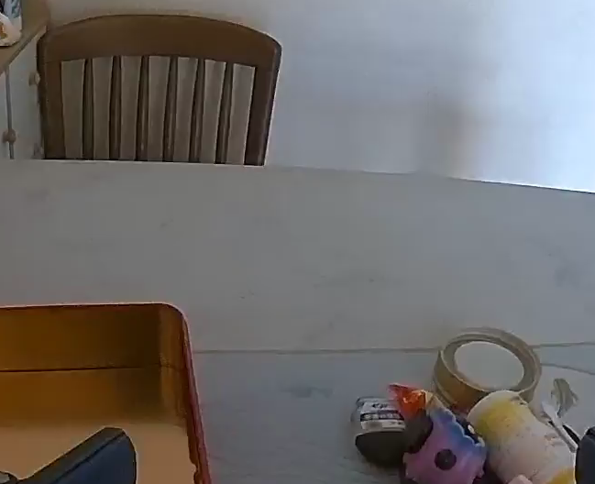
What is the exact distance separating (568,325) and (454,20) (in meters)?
0.94

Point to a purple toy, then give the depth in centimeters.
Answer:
(443, 453), 35.9 centimeters

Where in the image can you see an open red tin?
[192, 442]

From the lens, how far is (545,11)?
1334mm

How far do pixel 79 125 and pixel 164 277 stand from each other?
2.651 ft

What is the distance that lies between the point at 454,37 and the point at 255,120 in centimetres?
45.0

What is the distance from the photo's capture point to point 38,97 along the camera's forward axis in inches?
46.52

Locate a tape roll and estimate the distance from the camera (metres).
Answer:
[489,370], 0.465 metres

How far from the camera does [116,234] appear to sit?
0.61 metres

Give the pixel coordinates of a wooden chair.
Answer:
(159, 91)

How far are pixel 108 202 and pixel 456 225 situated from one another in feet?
1.14

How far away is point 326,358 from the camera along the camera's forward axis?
493mm

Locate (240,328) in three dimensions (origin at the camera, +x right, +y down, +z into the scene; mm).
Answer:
(-43, 65, 513)

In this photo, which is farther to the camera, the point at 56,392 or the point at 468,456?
the point at 56,392

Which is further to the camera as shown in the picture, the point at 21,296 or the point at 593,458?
the point at 21,296

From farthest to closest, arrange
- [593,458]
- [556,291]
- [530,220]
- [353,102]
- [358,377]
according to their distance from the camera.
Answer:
1. [353,102]
2. [530,220]
3. [556,291]
4. [358,377]
5. [593,458]

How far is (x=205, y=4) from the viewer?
4.107 ft

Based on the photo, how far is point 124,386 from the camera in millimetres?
441

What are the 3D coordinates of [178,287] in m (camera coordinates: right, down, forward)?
(-0.097, 0.036, 0.549)

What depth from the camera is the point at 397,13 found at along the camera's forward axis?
1309 mm

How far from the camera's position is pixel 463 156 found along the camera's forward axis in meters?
1.49
